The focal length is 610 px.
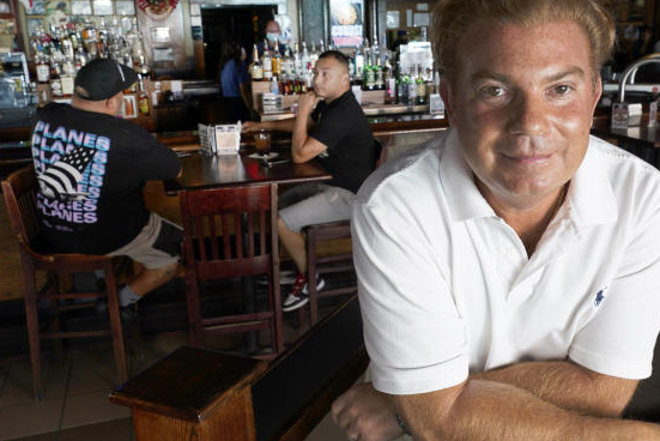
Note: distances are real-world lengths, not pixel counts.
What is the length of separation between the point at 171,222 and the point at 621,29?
11.2 m

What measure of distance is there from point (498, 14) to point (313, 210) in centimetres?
268

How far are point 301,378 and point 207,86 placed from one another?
7.33 meters

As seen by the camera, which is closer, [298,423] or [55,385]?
[298,423]

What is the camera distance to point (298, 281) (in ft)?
12.8

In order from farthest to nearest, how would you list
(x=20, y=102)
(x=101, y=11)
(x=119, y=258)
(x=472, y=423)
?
(x=101, y=11)
(x=20, y=102)
(x=119, y=258)
(x=472, y=423)

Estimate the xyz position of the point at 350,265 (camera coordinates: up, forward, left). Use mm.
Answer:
(-275, 4001, -154)

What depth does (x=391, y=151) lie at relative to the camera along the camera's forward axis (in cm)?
461

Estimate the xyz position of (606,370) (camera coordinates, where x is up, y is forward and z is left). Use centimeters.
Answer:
(-28, 111, -52)

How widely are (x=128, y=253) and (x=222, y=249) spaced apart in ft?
2.79

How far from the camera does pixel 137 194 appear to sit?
337cm

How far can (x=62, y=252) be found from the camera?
338 centimetres

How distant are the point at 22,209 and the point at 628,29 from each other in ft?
40.4

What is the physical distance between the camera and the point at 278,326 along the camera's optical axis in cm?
331

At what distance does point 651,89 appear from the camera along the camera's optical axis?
6.83 m

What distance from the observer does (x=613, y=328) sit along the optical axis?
1111 mm

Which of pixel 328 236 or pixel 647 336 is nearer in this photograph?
pixel 647 336

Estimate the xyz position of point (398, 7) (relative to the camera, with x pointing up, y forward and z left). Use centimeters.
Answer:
(401, 1115, -132)

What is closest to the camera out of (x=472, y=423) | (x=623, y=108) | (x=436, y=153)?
(x=472, y=423)

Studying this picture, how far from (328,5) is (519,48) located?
8729 millimetres

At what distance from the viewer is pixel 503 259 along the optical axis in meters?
1.15

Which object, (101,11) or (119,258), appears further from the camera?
(101,11)

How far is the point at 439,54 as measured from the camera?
1211 mm
